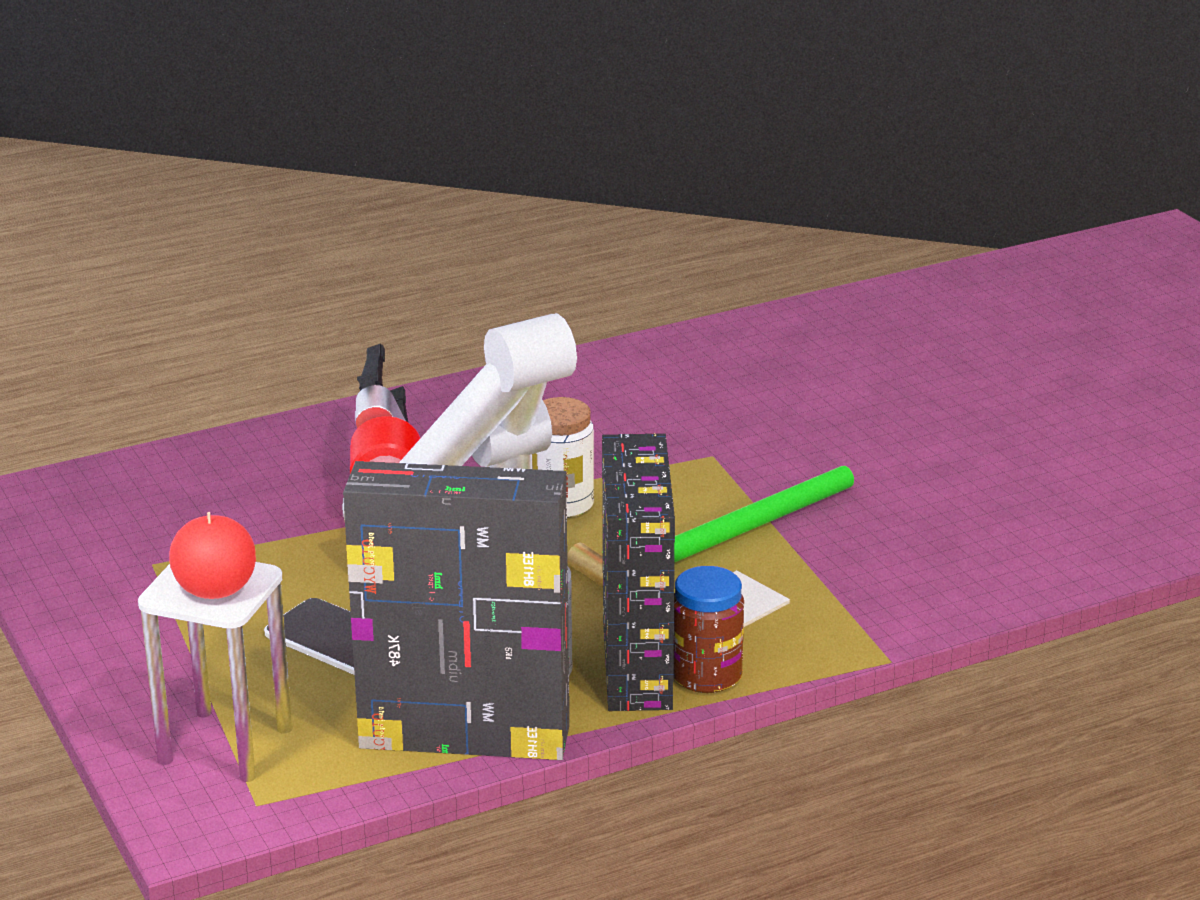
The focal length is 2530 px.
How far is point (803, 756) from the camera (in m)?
3.794
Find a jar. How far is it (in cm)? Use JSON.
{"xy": [708, 629], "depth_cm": 235.4}
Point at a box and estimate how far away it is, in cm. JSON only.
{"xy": [638, 571], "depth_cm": 229.7}
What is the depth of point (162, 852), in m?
2.190
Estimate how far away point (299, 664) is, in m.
2.443
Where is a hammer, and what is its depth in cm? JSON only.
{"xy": [731, 521], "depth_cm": 263.0}
